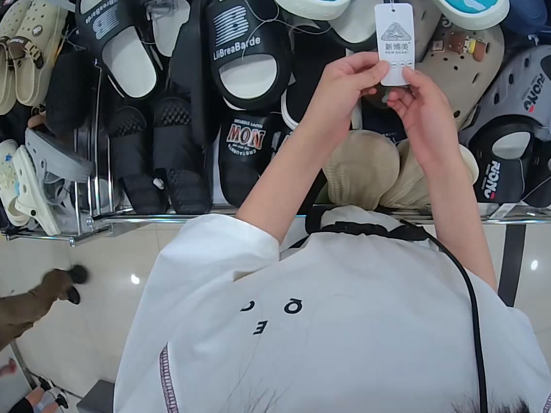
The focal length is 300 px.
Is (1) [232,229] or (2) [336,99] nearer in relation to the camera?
(2) [336,99]

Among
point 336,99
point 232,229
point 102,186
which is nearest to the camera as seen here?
point 336,99

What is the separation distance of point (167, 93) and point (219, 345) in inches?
20.72

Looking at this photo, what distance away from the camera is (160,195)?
629mm

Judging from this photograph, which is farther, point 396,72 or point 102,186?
point 102,186

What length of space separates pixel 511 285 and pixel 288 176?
5.136 ft

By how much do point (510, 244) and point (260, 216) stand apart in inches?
58.80

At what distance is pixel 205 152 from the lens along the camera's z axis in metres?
0.578

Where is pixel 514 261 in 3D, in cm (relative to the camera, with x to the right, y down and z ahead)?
(122.7, 27.8, 116.6)

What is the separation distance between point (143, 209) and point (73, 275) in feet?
4.720

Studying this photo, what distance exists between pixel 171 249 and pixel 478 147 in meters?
0.492

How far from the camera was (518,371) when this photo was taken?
0.153 meters

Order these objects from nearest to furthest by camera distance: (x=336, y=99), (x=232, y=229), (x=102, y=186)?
1. (x=336, y=99)
2. (x=232, y=229)
3. (x=102, y=186)

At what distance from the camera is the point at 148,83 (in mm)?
501

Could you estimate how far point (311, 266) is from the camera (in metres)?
0.259

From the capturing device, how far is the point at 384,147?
35.2 centimetres

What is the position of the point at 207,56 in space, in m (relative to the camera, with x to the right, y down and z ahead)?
(-0.104, -0.217, 0.387)

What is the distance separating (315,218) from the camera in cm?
44.2

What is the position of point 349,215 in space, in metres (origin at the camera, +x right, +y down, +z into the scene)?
(0.108, 0.013, 0.425)

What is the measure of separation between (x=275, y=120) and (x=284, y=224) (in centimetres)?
20.9

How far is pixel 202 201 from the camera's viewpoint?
0.631 metres

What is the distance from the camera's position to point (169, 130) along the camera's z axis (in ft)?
1.764
